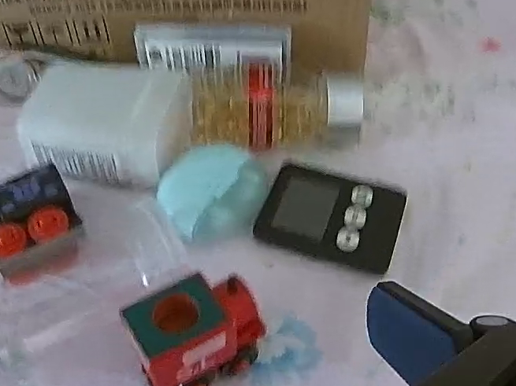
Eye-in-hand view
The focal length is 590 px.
Which of the two, the open cardboard box near (169,1) or the light blue lid, is further from the camera? I'd go with the open cardboard box.
what is distance of the gold bottle to the camera
[meters] Looks like 0.296 m.
How much distance separates the camera from the red toy train? [meters] Around 0.201 m.
How wide should I open the fingers to get around the black timer? [meters] 0.069 m wide.
If I drew a straight line from the open cardboard box near (169,1) to the white box near (106,123), how long would it be? [meters] It comes to 0.081 m.
